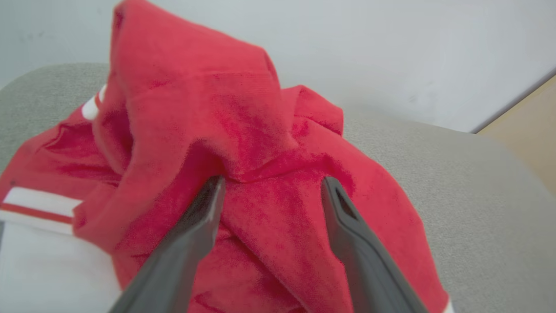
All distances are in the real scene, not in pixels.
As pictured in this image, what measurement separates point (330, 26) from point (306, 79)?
0.378 ft

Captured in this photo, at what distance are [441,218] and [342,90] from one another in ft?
1.42

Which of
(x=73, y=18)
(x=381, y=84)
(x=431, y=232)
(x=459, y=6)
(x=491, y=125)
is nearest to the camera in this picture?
(x=431, y=232)

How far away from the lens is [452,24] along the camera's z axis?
1.688ft

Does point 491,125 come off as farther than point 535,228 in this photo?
Yes

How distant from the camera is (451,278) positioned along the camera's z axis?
0.656 ft

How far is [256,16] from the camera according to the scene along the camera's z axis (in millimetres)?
452

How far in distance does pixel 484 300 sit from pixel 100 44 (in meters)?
0.62

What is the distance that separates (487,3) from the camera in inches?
19.14

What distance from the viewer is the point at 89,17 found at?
393 mm

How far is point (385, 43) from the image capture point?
0.54 metres

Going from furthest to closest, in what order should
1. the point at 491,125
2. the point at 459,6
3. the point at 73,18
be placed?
the point at 491,125
the point at 459,6
the point at 73,18

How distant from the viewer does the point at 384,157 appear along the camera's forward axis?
0.926 ft

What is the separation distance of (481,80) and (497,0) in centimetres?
20.4

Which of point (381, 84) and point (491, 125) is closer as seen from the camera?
point (381, 84)

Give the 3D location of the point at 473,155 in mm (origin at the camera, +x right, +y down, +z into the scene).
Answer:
(290, -2, 369)

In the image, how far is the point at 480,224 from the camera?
10.11 inches

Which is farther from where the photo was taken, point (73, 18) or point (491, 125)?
point (491, 125)

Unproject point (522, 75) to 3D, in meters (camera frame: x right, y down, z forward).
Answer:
(0.627, -0.209, 0.629)

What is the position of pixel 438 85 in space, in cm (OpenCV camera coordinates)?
(39.8, -17.8, 62.9)

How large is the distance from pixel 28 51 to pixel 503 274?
2.378ft

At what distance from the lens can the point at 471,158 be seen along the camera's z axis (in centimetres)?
35.9

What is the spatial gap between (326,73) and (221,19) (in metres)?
0.25
